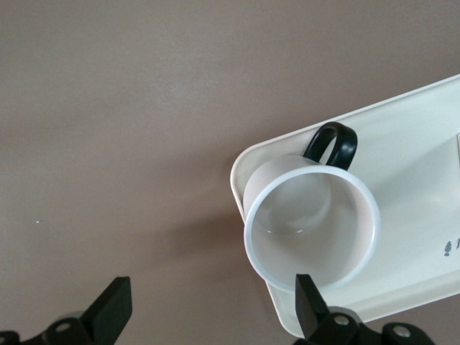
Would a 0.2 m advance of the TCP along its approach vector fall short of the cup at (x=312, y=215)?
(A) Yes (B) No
(B)
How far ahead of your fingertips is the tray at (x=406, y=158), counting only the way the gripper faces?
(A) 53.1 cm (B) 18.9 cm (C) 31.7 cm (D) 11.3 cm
(D)
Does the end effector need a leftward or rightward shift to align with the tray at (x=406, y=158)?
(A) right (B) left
(A)
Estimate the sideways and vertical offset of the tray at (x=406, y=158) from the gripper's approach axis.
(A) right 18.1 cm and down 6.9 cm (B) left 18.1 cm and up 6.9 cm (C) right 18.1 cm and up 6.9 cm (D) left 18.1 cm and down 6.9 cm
(C)
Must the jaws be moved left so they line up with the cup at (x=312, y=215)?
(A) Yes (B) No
(B)
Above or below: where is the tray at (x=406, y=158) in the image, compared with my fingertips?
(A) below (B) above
(B)
